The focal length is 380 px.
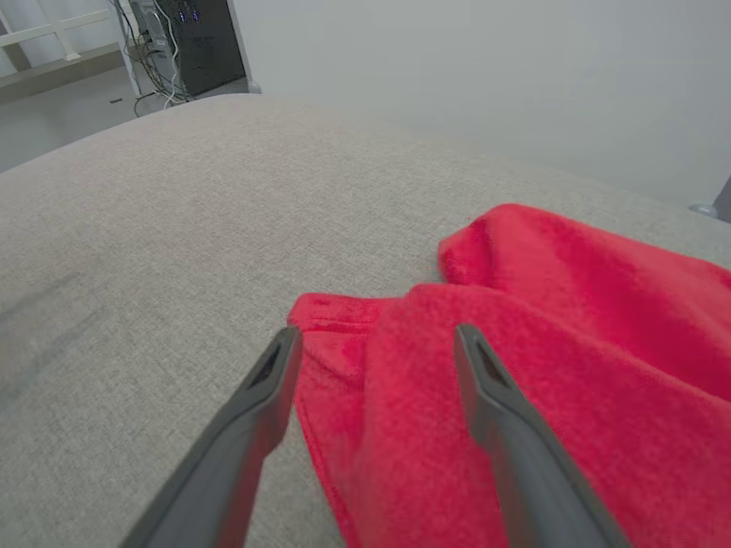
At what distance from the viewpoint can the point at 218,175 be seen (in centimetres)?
30.3

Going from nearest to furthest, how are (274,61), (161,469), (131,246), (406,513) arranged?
(406,513) < (161,469) < (131,246) < (274,61)

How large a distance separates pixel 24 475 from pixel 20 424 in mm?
26

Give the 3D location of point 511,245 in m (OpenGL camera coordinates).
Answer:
(0.058, 0.011, -0.151)

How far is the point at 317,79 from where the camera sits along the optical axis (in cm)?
80.3

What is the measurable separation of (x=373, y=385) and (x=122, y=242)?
20.3 cm

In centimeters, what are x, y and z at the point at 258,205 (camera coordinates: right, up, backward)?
(-7.5, 4.8, -26.4)

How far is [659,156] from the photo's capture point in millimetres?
468

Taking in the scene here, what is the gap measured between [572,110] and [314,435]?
55.5 cm

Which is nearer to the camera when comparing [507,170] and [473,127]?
[507,170]

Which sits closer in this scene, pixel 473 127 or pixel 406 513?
pixel 406 513

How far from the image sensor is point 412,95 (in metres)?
0.67

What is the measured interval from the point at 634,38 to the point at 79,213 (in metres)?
0.59

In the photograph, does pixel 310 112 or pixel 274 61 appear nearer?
pixel 310 112

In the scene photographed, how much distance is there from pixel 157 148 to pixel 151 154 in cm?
1.2

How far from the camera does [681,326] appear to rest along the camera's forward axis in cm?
12.2

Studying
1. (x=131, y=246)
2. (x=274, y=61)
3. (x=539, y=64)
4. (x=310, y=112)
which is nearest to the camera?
(x=131, y=246)

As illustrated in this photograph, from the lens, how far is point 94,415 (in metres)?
0.16

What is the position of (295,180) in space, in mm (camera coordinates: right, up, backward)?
(-55, 72, -292)

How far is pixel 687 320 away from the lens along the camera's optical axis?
0.12m

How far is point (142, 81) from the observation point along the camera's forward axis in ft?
5.43

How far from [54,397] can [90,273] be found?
8.1 centimetres

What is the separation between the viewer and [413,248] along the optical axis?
221 millimetres
